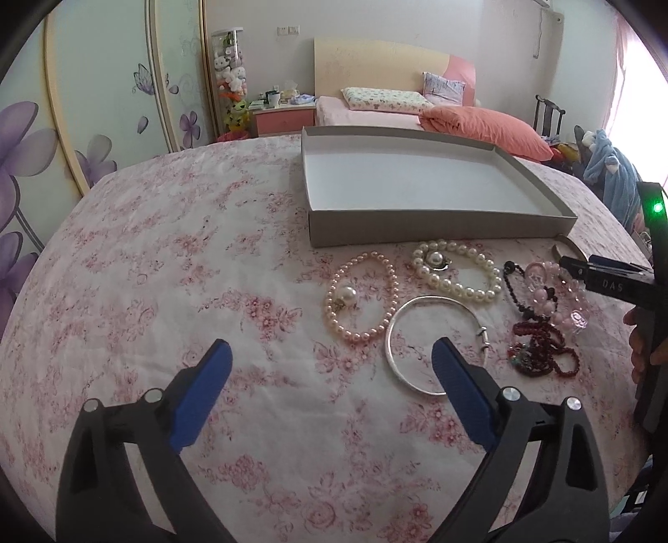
> Between the orange pillow at 484,125 and the shallow grey box at 439,226, what's the distance? Report lengths in m. Digits only.
1.231
> Compare the nightstand at 284,115 with the shallow grey box at 439,226: which one is closer to the camera?
shallow grey box
> Tell which is farther away: the orange pillow at 484,125 or the pink floral cloth at 167,272.
orange pillow
> What's the depth to the point at 190,191? Report lengths in m. Digits only.
0.264
> Compute the depth of the point at 496,261 in camera coordinates. Report lengths in m. Digits only.
0.197
> Quick one: the point at 243,429 nearer the lens than the point at 497,81? Return a boolean.
True
